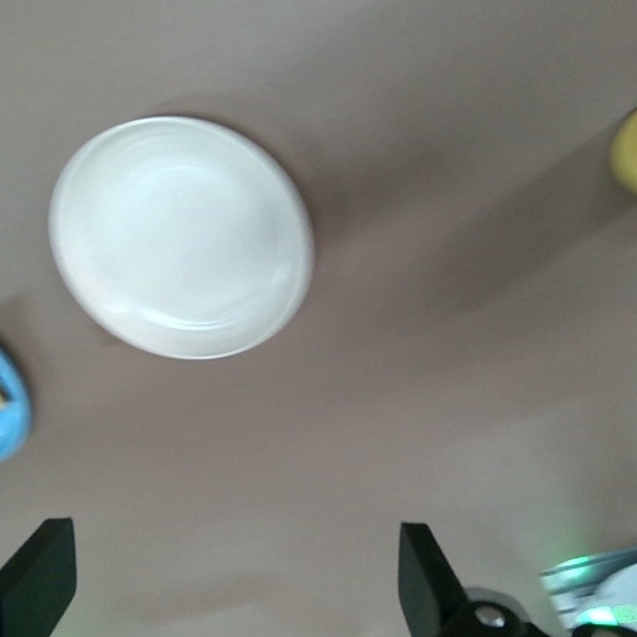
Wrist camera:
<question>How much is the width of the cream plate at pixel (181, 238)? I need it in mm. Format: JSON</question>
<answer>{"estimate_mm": 205}</answer>
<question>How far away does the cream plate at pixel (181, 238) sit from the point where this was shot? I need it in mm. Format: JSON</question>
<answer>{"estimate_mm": 442}</answer>
